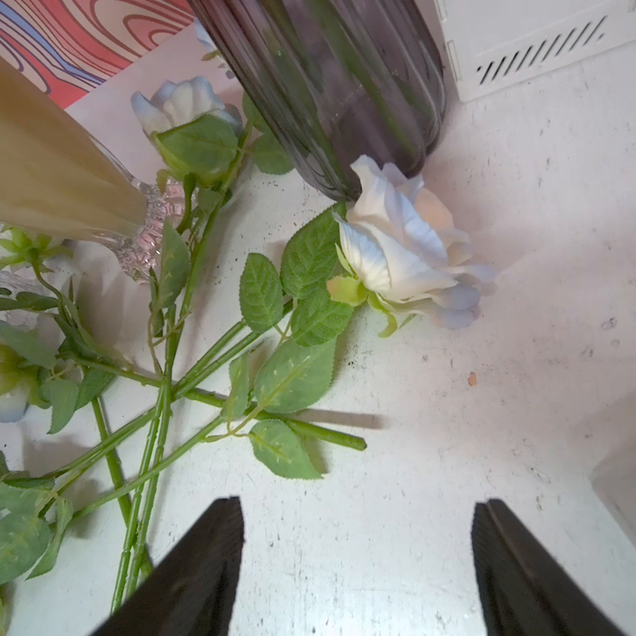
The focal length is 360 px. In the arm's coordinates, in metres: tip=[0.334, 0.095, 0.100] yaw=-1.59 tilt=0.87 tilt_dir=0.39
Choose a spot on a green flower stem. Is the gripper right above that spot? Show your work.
Green flower stem: pixel (96, 403)
Spot straight below the gripper: (444, 484)
Gap right in the picture ~ -0.297 m
Gap up in the picture ~ 0.044 m
Picture right, in the arm's axes = (cos(yaw), sin(yaw)) = (cos(-1.59), sin(-1.59)) = (-0.019, -1.000)
Picture up, in the arm's axes = (-sin(yaw), cos(yaw)) = (1.000, -0.019)
Move = gap right * picture right + gap up * picture up = -0.297 * (-0.019, -1.000) + 0.044 * (1.000, -0.019) = (0.050, 0.296) m
Goal = tip + move = (0.334, 0.095) + (0.050, 0.296) = (0.384, 0.391) m
Distance to move = sqrt(0.050**2 + 0.296**2) = 0.300 m
Lined up (within 0.02 m)? 0.300 >= 0.02, so no
